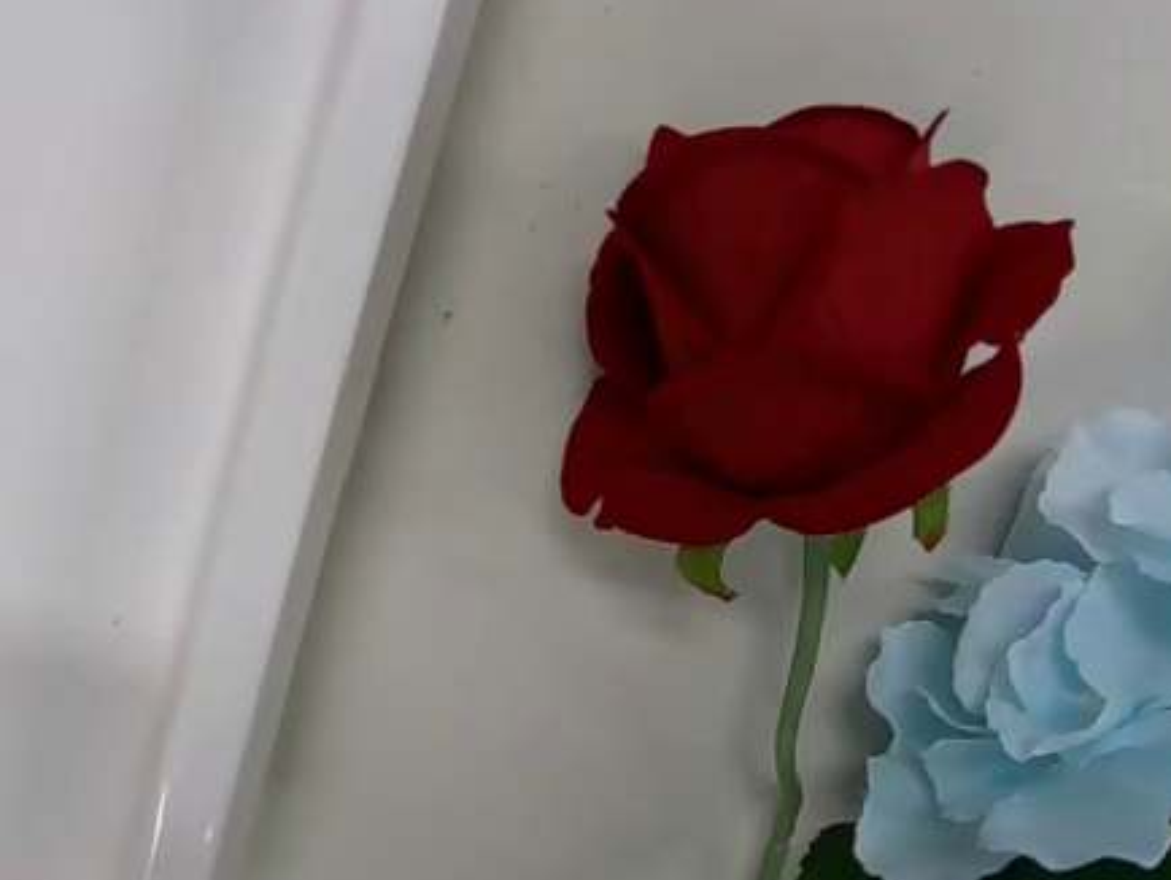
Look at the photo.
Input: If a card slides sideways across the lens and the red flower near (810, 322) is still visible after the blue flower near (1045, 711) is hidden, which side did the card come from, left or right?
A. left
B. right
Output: B
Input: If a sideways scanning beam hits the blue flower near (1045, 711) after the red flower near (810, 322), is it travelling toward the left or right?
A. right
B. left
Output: A
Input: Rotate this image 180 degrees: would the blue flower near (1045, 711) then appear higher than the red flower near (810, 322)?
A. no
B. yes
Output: B
